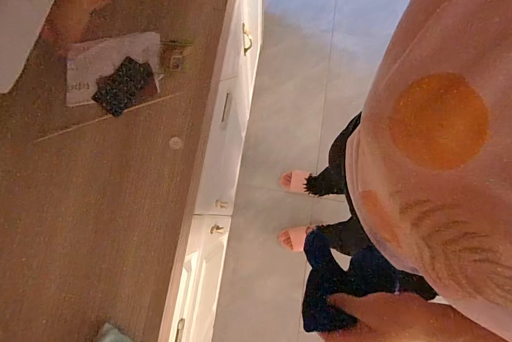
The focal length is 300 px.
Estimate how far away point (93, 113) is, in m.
0.441
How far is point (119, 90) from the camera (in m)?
0.456
